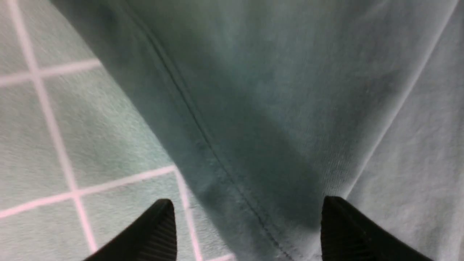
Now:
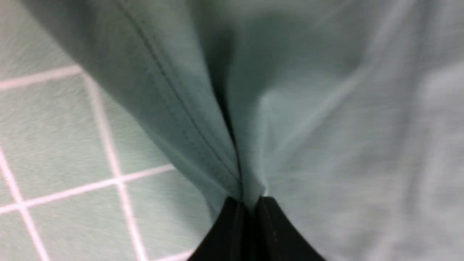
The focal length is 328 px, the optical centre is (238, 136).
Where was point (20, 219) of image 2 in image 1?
[72, 209]
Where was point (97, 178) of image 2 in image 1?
[156, 165]
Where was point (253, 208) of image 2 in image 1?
on the gripper
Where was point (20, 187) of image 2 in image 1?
[76, 174]
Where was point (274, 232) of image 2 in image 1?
on the gripper
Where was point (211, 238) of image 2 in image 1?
on the gripper
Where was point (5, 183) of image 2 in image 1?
[60, 169]
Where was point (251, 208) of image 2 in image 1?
on the gripper
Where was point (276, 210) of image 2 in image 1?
on the gripper
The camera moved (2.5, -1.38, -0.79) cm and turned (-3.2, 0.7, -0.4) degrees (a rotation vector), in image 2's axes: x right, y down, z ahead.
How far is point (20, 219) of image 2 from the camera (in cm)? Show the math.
Same point in image 1: (72, 209)
Lens distortion: small
Corrected for the turn = (72, 209) rotated by (3.2, -0.7, 0.4) degrees = (68, 189)
Disparity in x = 68 - 20 = 48 px
Pixels from centre = 68 - 238 = -170 px
Depth = (focal length * move right - pixels from centre * move ahead) / disparity = (328 * 2.5 - (-170) * (-0.79)) / 48 = (820 - 134.3) / 48 = 685.7 / 48 = 14.3 cm
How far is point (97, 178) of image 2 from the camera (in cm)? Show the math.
Same point in image 1: (156, 165)
Lens distortion: small
Corrected for the turn = (156, 165) rotated by (3.2, -0.7, 0.4) degrees = (152, 146)
Disparity in x = 152 - 97 = 55 px
Pixels from centre = 152 - 238 = -86 px
Depth = (focal length * move right - pixels from centre * move ahead) / disparity = (328 * 2.5 - (-86) * (-0.79)) / 55 = (820 - 67.94) / 55 = 752.06 / 55 = 13.7 cm
